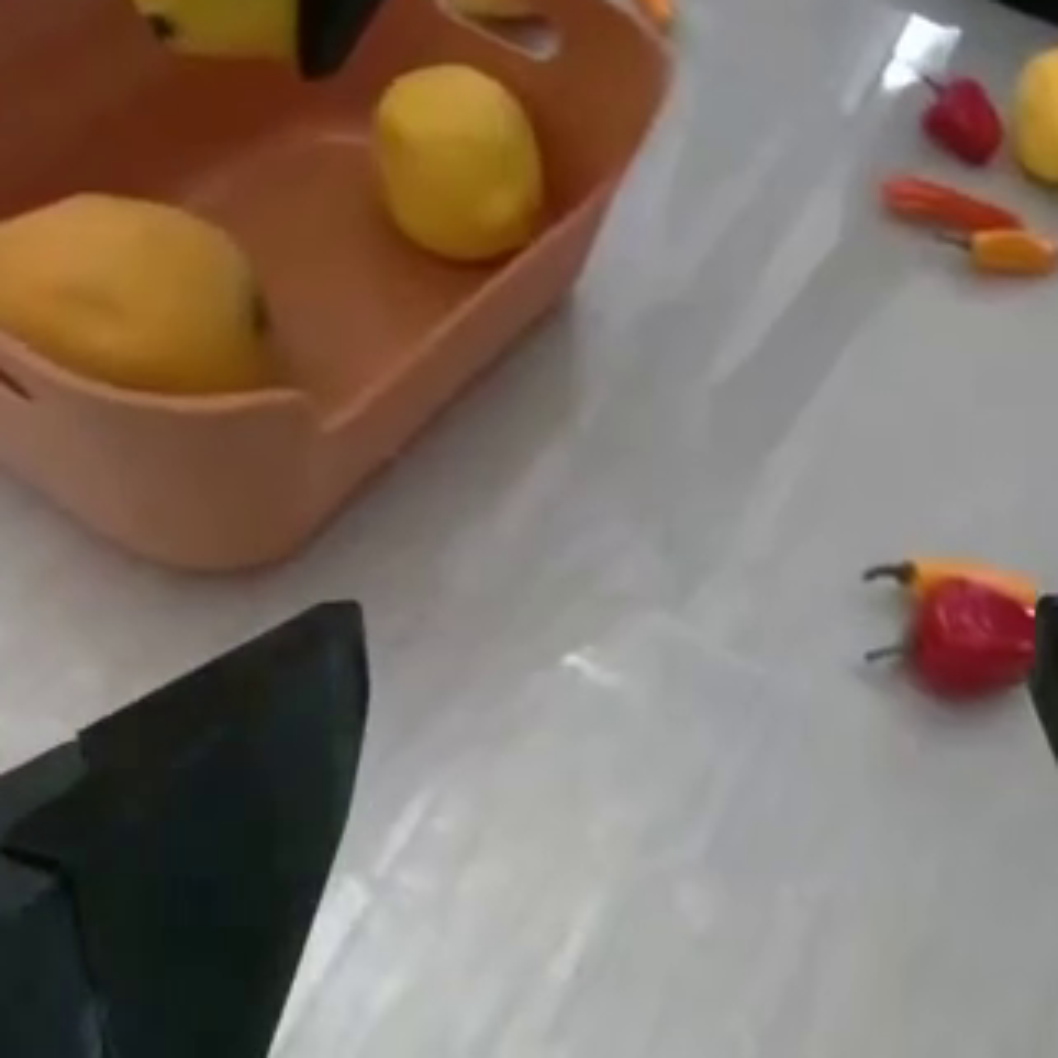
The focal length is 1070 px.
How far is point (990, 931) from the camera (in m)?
0.239
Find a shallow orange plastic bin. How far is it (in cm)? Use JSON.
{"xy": [4, 103], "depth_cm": 27.7}
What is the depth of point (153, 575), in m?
0.259
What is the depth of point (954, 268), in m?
0.396
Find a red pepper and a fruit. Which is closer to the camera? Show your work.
Red pepper: at (964, 123), depth ≈ 43.8 cm
Fruit: at (107, 278), depth ≈ 24.1 cm
Compare the depths: 24.1 < 43.8
Closer: fruit
